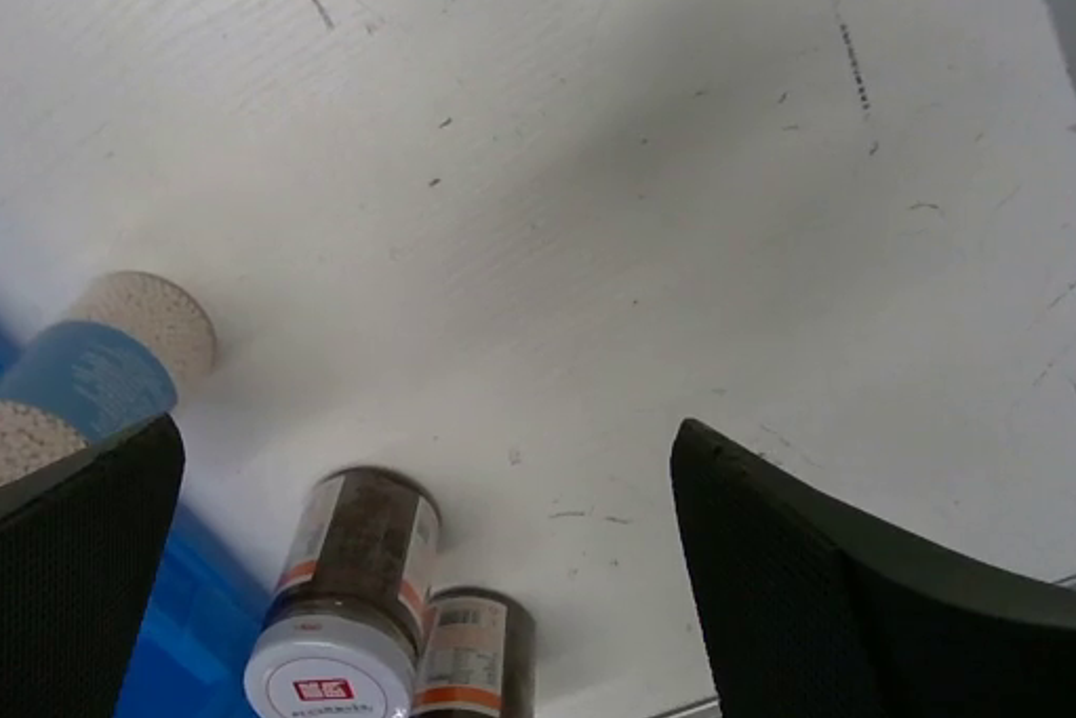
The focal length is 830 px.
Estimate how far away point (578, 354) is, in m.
0.324
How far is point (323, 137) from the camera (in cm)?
28.9
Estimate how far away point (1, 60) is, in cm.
28.5
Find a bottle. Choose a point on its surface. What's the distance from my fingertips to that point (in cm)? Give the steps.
Where the fingertips would meet: at (424, 435), depth ≈ 14.9 cm
Bottle: at (329, 676), depth ≈ 29.0 cm
Ahead = object depth - fingertip depth = 29.0 - 14.9 = 14.1 cm
Right of the fingertips ≈ -4.0 cm
Down from the fingertips ≈ 10.1 cm
Distance = √(ahead² + right² + down²) = √(14.1² + (-4.0)² + 10.1²) = 17.8 cm
